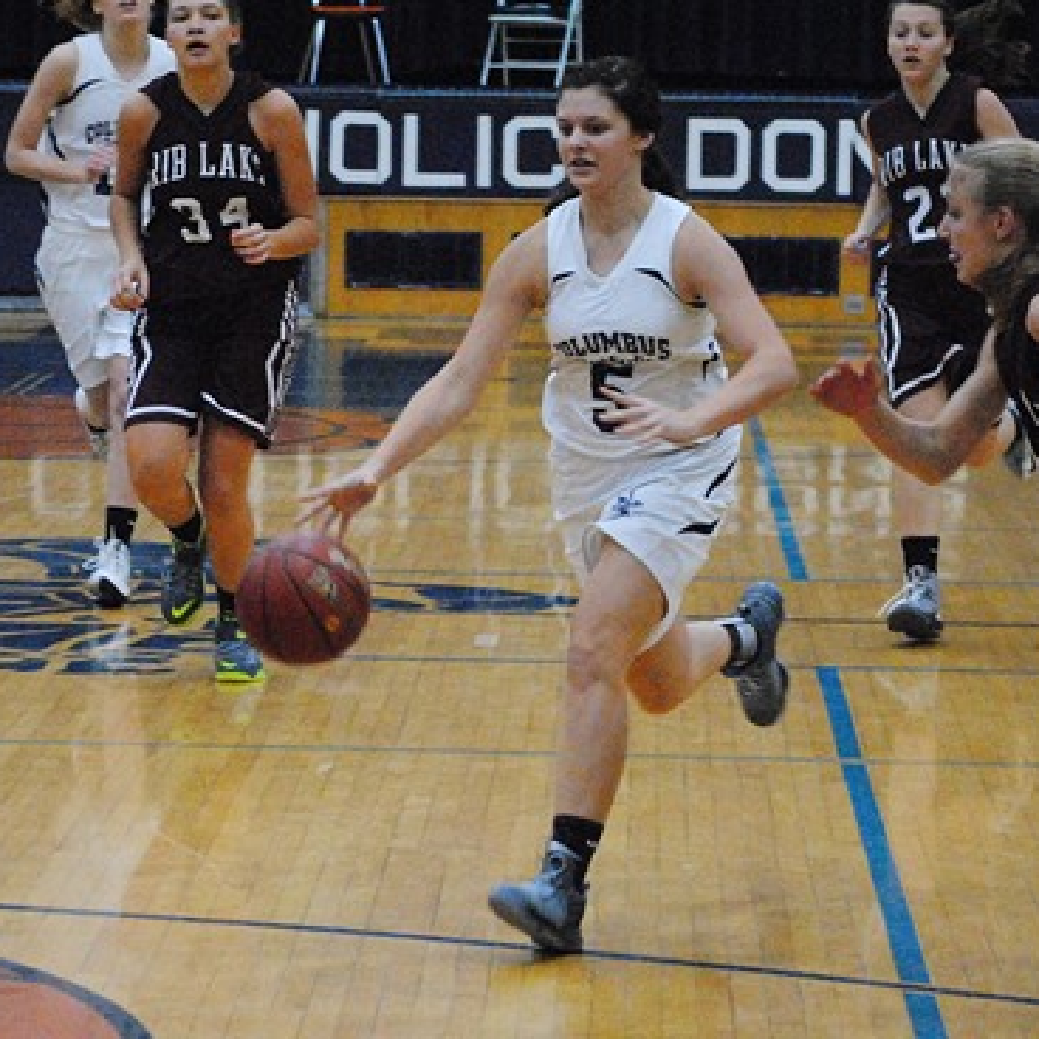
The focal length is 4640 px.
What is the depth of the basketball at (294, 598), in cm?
918.9
